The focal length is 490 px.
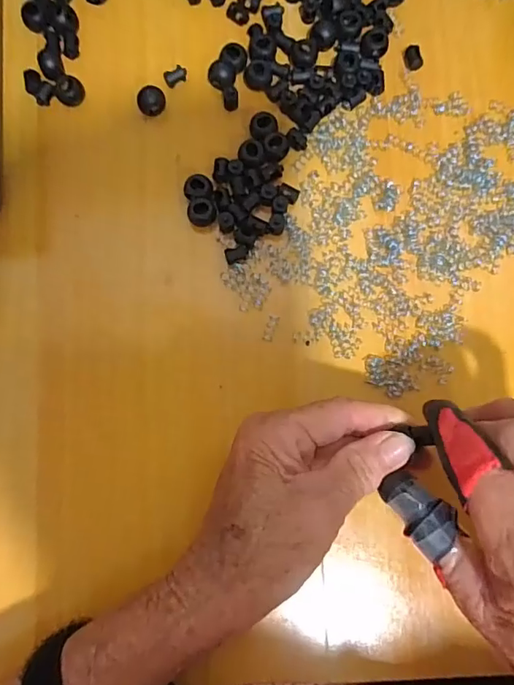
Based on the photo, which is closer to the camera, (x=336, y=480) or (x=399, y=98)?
(x=336, y=480)

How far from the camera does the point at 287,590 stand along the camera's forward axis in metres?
0.202

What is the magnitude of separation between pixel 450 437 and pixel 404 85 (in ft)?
0.778

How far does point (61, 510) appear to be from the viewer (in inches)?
11.03

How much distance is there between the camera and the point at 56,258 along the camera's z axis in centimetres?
30.6

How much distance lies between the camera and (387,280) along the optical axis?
30.0cm

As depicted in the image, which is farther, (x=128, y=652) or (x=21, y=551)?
(x=21, y=551)

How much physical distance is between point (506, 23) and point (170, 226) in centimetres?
26.5

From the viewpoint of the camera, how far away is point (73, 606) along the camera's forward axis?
10.71 inches

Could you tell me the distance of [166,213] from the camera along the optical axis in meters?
0.308

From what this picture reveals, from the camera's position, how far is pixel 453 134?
0.315m

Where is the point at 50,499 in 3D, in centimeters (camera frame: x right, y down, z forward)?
(-12.0, 9.1, 28.2)

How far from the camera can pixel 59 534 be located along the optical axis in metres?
0.277

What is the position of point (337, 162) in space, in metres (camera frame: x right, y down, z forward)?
(0.052, -0.116, 0.312)

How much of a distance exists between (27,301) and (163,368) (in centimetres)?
9.6

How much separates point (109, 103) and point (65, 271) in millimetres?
118

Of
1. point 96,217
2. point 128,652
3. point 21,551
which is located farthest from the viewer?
point 96,217

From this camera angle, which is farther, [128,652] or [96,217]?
[96,217]

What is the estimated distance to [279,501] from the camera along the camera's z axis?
20.7 centimetres

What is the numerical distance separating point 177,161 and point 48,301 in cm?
12.1

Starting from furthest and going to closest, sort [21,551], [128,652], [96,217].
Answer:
1. [96,217]
2. [21,551]
3. [128,652]

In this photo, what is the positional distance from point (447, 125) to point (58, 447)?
317 mm

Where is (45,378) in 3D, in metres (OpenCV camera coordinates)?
(-0.127, 0.022, 0.291)
